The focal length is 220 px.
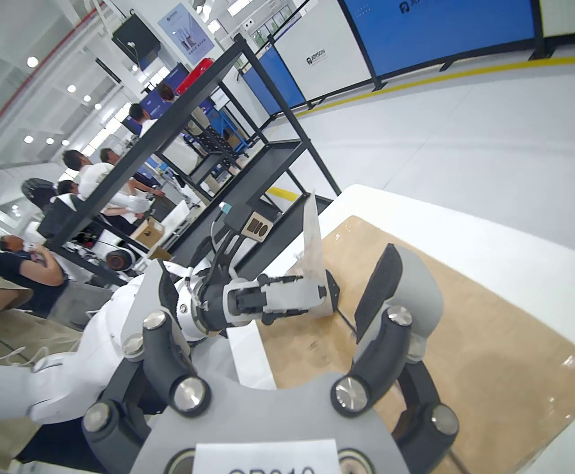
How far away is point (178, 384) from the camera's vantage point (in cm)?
6.0

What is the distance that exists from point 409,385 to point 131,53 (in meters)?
3.677

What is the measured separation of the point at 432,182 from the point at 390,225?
863 mm

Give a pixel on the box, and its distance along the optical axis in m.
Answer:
[471,336], 0.175 m

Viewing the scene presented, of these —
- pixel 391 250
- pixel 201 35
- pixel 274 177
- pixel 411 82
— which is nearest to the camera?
pixel 391 250

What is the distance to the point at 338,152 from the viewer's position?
1.838 meters

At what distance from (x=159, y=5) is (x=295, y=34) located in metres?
1.724

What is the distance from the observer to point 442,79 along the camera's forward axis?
160.0 centimetres

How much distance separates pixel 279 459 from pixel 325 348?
0.231m

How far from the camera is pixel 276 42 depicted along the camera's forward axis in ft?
7.854

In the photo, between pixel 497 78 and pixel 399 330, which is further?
pixel 497 78

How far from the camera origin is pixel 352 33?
1797mm

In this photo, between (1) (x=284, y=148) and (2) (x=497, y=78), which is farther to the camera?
(2) (x=497, y=78)

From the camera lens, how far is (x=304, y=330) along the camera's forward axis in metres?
0.284

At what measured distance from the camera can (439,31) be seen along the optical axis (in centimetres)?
138.5

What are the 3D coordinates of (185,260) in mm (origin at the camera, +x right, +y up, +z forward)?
(-335, -92, 746)

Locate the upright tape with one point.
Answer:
(311, 232)

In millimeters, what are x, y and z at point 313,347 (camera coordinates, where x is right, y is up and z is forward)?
(36, -138, 263)

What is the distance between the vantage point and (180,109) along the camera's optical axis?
1.882ft
